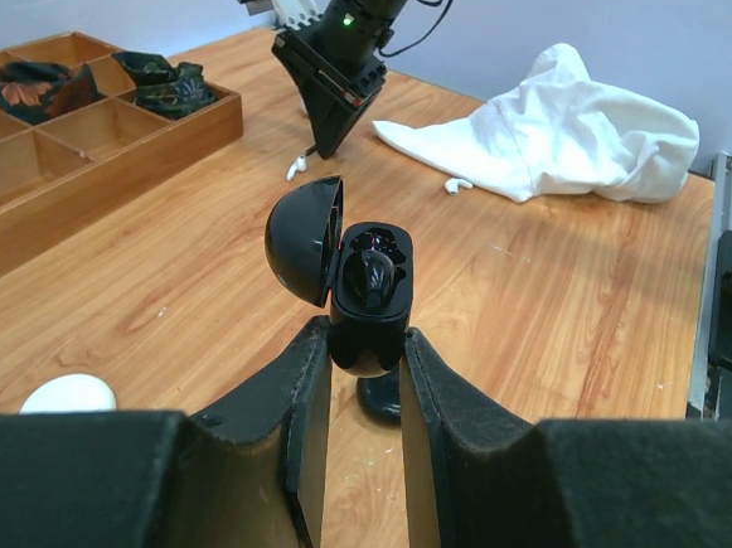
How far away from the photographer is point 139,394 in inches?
12.16

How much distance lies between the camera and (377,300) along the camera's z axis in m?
0.12

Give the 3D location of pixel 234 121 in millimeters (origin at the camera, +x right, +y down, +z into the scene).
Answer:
(-141, -164, 527)

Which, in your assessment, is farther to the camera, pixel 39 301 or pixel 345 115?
pixel 345 115

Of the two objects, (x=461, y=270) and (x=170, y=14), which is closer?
(x=461, y=270)

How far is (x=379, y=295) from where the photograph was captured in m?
0.12

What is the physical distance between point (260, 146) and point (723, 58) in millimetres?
572

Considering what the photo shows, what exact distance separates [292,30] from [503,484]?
465 mm

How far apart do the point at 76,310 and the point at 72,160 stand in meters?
0.15

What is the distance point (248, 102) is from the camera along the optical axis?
0.61 meters

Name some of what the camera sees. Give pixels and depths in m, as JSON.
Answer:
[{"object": "dark earbud", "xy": [373, 272], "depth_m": 0.118}, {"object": "black charging case", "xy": [371, 299], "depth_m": 0.115}]

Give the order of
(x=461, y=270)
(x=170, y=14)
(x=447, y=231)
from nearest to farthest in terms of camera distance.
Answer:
(x=461, y=270) < (x=447, y=231) < (x=170, y=14)

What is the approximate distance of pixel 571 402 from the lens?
33.8 cm

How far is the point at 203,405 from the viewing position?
1.013ft

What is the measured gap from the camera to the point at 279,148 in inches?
21.25

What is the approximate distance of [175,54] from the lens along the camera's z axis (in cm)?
70.2

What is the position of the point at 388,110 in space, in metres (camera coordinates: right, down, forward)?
(0.029, -0.212, 0.634)

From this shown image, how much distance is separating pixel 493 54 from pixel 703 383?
1.835ft
